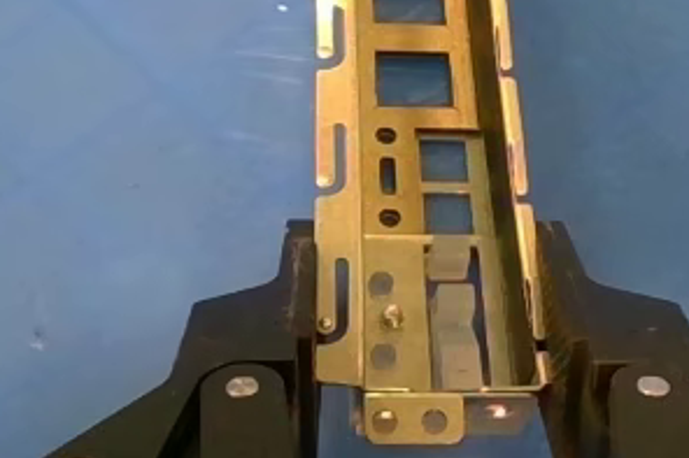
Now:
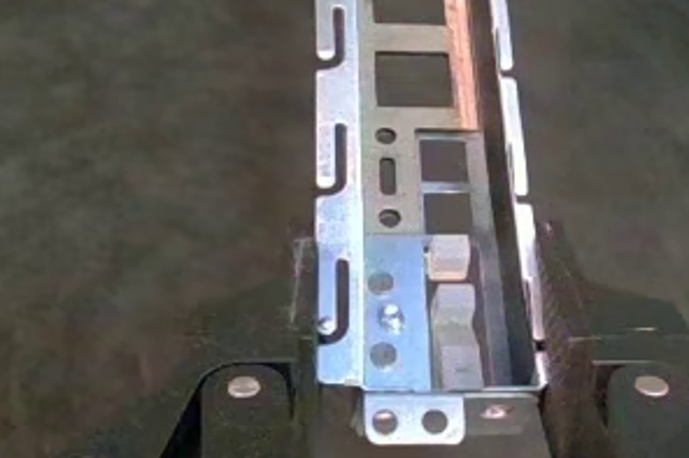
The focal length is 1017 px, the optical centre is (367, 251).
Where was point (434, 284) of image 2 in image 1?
moved
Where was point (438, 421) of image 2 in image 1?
moved
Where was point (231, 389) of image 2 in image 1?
on the gripper
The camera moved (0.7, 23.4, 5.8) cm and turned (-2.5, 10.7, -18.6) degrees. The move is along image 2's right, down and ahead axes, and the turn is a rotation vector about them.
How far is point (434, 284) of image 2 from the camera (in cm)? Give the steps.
Match in image 1: it moved, so can't triangulate
Estimated depth: about 16.5 cm
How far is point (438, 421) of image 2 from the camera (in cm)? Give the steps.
Match in image 1: it moved, so can't triangulate
Estimated depth: about 15.0 cm
